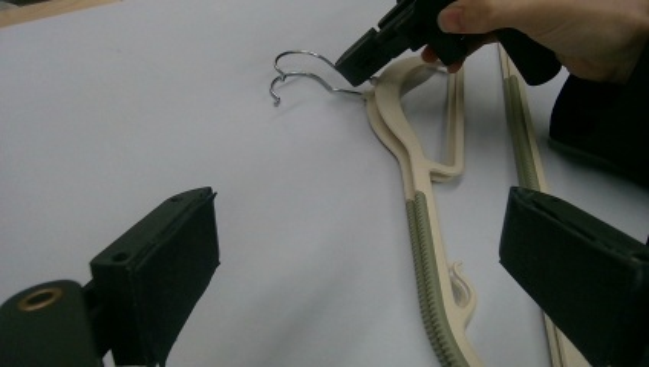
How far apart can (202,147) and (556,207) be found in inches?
8.01

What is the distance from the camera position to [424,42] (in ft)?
0.724

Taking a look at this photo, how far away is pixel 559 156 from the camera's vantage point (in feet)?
0.807

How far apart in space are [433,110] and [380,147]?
2.67 inches

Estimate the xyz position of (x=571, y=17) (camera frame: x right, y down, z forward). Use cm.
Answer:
(13.9, -9.4, 18.6)

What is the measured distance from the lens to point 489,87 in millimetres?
299

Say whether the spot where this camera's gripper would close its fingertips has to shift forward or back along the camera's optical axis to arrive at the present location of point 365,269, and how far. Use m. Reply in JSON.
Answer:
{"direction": "forward", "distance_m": 0.062}

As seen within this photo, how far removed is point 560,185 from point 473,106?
0.093 m

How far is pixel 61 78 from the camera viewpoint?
262mm

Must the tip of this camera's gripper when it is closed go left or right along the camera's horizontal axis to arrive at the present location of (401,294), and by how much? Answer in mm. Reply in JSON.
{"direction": "right", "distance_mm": 29}

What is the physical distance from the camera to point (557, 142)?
10.08 inches

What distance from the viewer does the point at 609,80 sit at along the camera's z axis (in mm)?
216

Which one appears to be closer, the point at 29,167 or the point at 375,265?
the point at 375,265

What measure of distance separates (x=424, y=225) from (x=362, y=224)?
36 mm

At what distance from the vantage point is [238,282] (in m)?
0.166

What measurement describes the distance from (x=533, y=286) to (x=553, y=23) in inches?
6.94

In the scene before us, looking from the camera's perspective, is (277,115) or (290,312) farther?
(277,115)

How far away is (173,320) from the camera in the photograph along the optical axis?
0.241 feet

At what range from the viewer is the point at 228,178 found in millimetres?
209

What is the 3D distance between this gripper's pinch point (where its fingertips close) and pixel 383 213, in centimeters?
9.1

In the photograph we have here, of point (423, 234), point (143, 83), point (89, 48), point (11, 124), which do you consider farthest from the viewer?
point (89, 48)

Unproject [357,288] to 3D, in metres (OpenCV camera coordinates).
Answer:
(0.016, 0.053, 0.168)

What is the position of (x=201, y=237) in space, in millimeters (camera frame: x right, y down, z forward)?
(-32, 14, 85)

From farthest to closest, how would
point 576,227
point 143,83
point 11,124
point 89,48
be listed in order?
point 89,48 > point 143,83 > point 11,124 > point 576,227

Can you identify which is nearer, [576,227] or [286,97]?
[576,227]

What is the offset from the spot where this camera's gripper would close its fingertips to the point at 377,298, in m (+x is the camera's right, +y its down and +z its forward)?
(0.017, 0.050, 0.052)

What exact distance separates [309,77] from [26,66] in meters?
0.230
